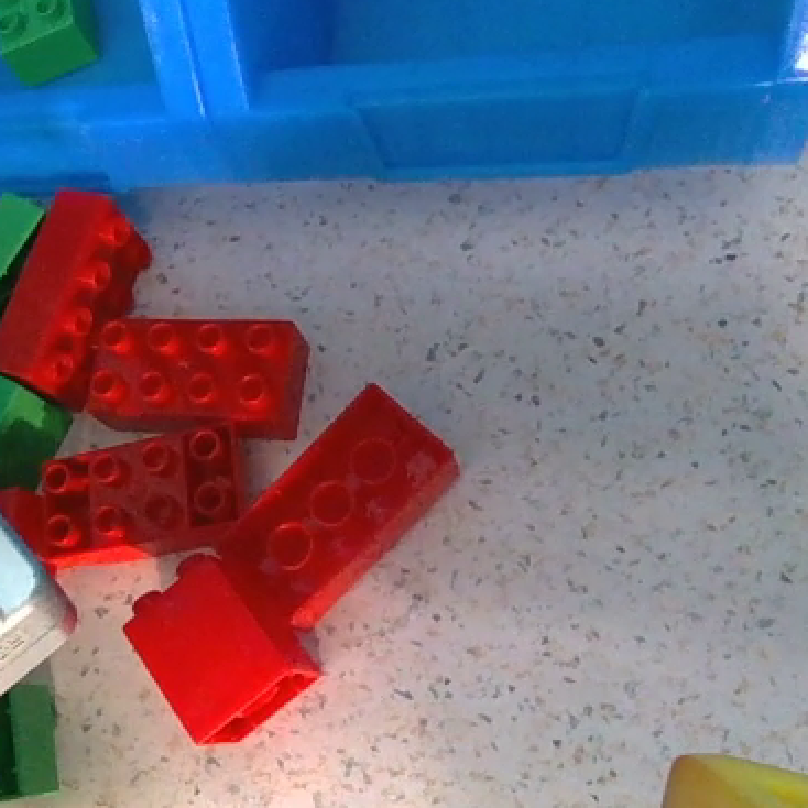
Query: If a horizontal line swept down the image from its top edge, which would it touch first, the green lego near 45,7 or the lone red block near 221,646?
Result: the green lego
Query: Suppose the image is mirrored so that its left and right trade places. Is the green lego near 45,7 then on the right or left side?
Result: right
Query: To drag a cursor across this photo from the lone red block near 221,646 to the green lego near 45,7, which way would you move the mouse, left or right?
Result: left
